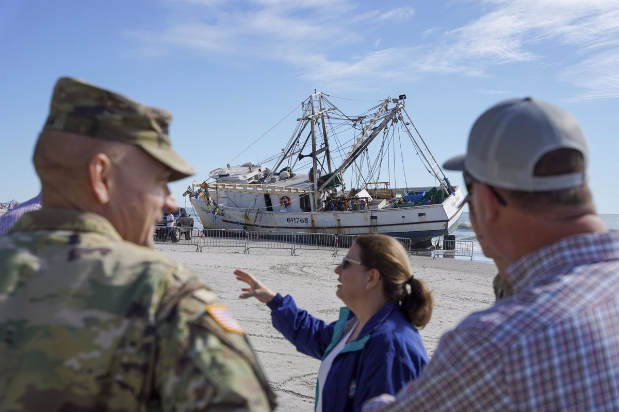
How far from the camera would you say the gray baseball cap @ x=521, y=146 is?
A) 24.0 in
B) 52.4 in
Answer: B)
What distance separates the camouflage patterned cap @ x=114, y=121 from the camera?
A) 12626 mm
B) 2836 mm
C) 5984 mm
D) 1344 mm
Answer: D)
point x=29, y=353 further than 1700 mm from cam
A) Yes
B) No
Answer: B)
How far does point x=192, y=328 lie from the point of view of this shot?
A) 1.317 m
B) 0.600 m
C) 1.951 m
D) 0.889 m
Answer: A)
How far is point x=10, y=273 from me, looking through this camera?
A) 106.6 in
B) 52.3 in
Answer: B)
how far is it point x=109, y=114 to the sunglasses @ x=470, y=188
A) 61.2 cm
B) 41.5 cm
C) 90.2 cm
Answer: A)
